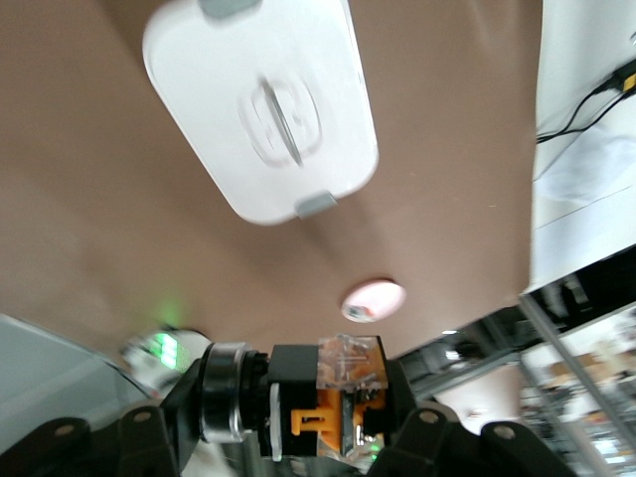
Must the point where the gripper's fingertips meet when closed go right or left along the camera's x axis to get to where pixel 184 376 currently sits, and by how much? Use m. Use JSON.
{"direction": "left", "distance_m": 0.039}

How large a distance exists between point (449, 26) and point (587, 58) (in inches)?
13.28

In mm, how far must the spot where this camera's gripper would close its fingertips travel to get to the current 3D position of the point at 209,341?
954

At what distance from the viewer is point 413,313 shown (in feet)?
4.197

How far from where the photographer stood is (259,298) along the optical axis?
3.287ft

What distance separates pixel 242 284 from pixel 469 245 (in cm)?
63.5

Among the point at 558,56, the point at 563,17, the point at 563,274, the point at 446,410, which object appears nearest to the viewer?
the point at 446,410

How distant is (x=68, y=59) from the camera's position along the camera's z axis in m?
0.517

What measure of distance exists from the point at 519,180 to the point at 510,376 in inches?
59.05

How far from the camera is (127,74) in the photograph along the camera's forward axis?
549mm

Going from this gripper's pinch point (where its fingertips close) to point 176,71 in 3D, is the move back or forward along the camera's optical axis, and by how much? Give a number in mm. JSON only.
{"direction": "forward", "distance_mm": 263}

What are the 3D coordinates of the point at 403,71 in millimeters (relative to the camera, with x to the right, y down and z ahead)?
(144, -298, 665)

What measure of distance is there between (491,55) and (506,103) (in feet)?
0.402

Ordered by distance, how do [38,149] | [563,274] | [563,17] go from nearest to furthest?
[38,149], [563,17], [563,274]

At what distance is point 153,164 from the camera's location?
25.87 inches

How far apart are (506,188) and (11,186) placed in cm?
102.3

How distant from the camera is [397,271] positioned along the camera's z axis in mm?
1083

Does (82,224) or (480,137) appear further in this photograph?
(480,137)

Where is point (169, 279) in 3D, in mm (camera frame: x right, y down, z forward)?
(-341, 83, 865)

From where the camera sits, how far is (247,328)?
1082 millimetres

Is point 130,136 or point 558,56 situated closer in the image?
point 130,136

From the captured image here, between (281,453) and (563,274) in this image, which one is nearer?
(281,453)

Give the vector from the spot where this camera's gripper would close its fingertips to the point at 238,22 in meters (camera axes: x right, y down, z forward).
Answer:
(-0.078, -0.296, 0.241)

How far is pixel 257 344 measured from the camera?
1.157 m

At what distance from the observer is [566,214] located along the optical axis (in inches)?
44.51

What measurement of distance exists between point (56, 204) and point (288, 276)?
511 mm

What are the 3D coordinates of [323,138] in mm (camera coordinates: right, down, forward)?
(3, -146, 538)
